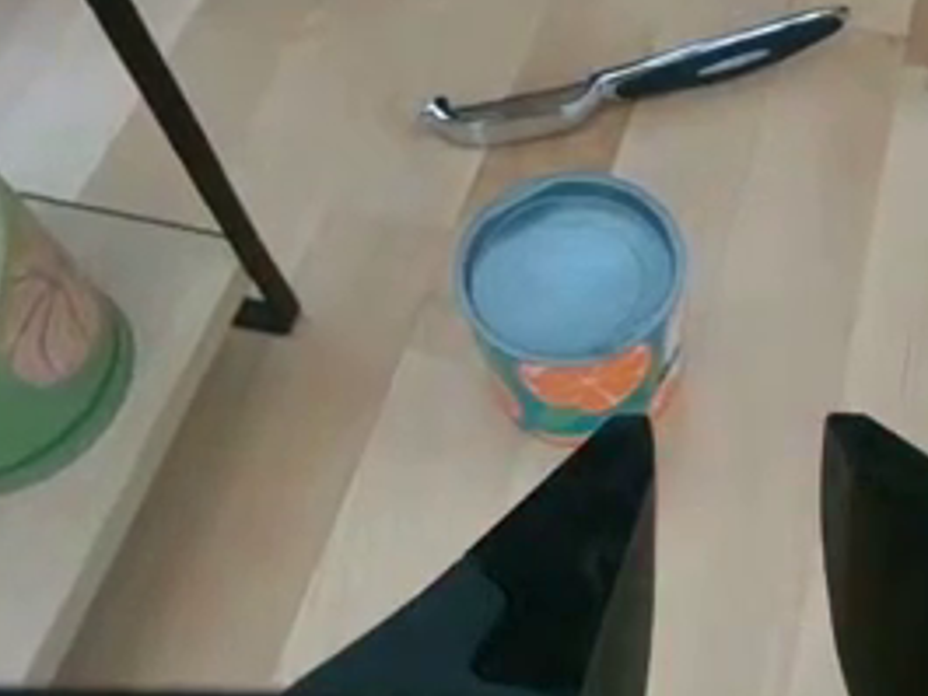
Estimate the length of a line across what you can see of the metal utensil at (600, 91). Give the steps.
Real size ≈ 15.4 cm
Endpoints: (431, 132), (833, 37)
Size in the image = √((833 - 431)² + (132 - 37)²) = 413 px
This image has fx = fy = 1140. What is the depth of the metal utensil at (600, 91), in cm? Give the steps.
Depth = focal length × real size / size in the image = 1140 × 15.4 / 413 = 42.5 cm
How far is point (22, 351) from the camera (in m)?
0.273
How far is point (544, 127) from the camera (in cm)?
41.4
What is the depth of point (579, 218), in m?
0.334
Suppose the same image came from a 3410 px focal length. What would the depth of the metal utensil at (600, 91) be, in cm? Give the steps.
Depth = focal length × real size / size in the image = 3410 × 15.4 / 413 = 127.2 cm
